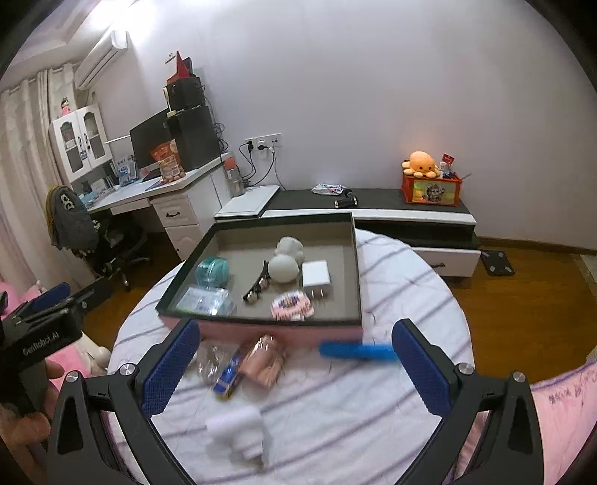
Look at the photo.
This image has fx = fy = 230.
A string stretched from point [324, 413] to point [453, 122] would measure 59.1 inches.
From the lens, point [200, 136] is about 46.1 inches away.
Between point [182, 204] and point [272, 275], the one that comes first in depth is point [272, 275].
